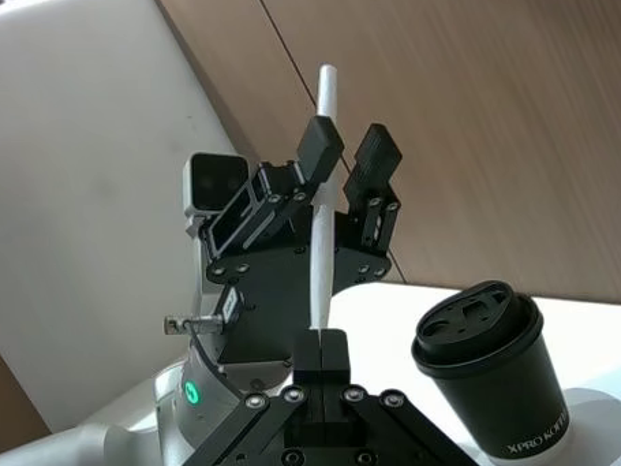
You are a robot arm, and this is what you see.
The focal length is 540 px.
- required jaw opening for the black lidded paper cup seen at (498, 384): 72 mm
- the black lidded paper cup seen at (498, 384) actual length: 115 mm
